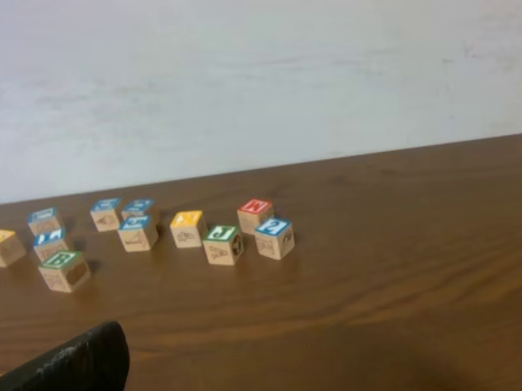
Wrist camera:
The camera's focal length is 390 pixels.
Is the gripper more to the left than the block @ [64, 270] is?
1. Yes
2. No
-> 2. No
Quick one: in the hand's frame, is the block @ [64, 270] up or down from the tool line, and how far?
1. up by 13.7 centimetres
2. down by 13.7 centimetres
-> 2. down by 13.7 centimetres
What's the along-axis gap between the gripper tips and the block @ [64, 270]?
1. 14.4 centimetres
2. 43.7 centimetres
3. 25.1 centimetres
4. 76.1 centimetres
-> 3. 25.1 centimetres
